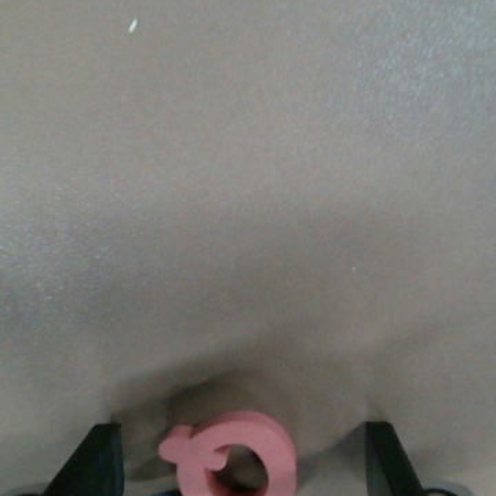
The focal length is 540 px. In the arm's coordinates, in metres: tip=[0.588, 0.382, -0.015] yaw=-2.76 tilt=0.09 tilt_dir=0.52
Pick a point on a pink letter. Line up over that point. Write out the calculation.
Pink letter: at (234, 467)
Where the gripper would land: (243, 441)
Error right in the picture ≈ -0.001 m
Error up in the picture ≈ -0.002 m
Picture right, in the arm's axes = (cos(yaw), sin(yaw)) = (cos(-2.76), sin(-2.76)) = (-0.928, -0.372)
Picture up, in the arm's axes = (-sin(yaw), cos(yaw)) = (0.372, -0.928)
Move = error right * picture right + error up * picture up = -0.001 * (-0.928, -0.372) + (-0.002) * (0.372, -0.928) = (0.000, 0.002) m
New position = tip + move = (0.588, 0.382) + (0.000, 0.002) = (0.588, 0.384) m
Distance to move = sqrt(0.000^2 + 0.002^2) = 0.002 m
Already lined up (within 0.02 m)? 0.002 < 0.02, so yes
